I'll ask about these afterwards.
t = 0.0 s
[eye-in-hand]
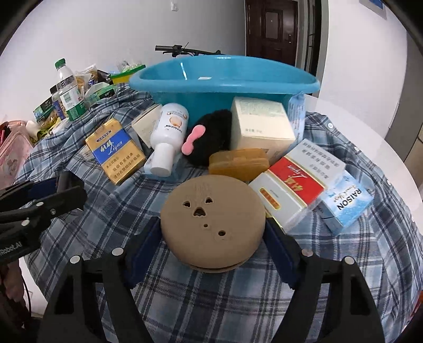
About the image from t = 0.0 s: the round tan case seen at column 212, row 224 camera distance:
10.4 cm.
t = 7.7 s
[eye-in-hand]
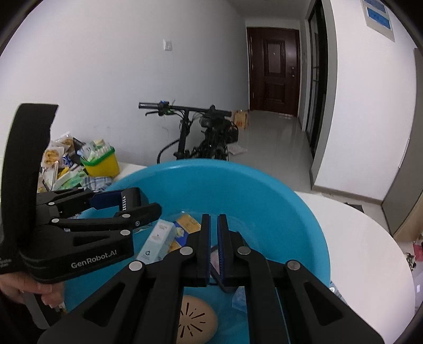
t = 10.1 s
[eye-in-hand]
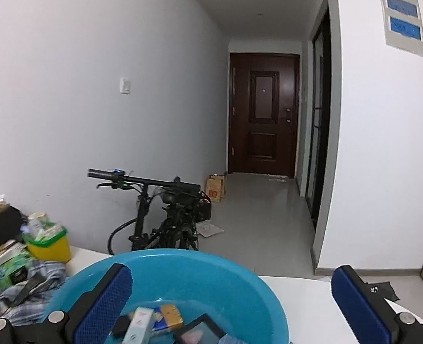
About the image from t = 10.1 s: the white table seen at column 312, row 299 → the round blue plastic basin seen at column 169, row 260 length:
29.6 cm.
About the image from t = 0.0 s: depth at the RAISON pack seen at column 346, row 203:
11.0 cm.
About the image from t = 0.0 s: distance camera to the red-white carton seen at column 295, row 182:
12.5 cm.
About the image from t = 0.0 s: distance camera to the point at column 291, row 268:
6.3 cm.
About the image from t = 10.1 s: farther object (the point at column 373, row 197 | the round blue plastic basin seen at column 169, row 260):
The point at column 373, row 197.
